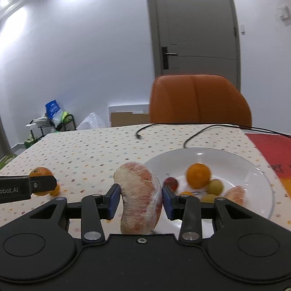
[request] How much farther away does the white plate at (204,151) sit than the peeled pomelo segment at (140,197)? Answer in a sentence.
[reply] The depth gap between the peeled pomelo segment at (140,197) and the farther white plate at (204,151) is 0.17 m.
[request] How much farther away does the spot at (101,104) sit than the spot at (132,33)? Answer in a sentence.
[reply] The depth gap between the spot at (132,33) and the farther spot at (101,104) is 0.38 m.
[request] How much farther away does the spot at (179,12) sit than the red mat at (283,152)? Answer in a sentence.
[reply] The depth gap between the red mat at (283,152) and the farther spot at (179,12) is 0.90 m.
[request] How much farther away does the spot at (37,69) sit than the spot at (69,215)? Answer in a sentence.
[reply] The depth gap between the spot at (69,215) and the farther spot at (37,69) is 1.57 m.
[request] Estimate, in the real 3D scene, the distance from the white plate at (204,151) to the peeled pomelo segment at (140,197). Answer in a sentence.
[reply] The direct distance between the white plate at (204,151) and the peeled pomelo segment at (140,197) works out to 0.21 m.
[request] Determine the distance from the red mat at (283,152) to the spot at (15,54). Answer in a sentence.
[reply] The segment joining the red mat at (283,152) and the spot at (15,54) has a length of 2.86 m.
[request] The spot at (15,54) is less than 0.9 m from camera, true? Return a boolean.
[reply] false
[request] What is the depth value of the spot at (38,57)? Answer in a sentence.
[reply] The camera sees the spot at (38,57) at a depth of 1.58 m.
